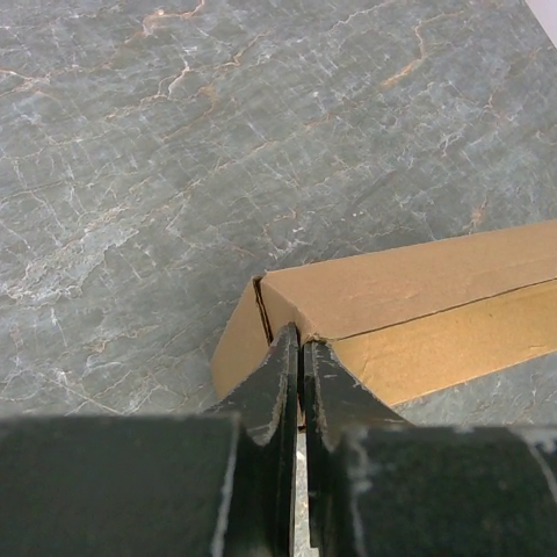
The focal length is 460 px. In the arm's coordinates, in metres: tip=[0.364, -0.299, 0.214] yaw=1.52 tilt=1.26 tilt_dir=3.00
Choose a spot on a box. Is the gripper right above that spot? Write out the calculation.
Box: pixel (522, 298)
Spot straight below the gripper: (226, 406)
Error right in the image ≈ 0.109 m
Error up in the image ≈ 0.031 m
Image right, in the arm's axes = (cos(yaw), sin(yaw)) = (cos(1.52), sin(1.52)) = (0.051, 0.999)
Image up, in the arm's axes = (-sin(yaw), cos(yaw)) = (-0.999, 0.051)
Move = error right × image right + error up × image up = 0.109 × (0.051, 0.999) + 0.031 × (-0.999, 0.051) = (-0.025, 0.110) m
Goal = tip + move = (0.364, -0.299) + (-0.025, 0.110) = (0.339, -0.189) m
Length of the move = √((-0.025)² + 0.110²) = 0.113 m
Lined up (within 0.02 m)? 0.113 ≥ 0.02, so no
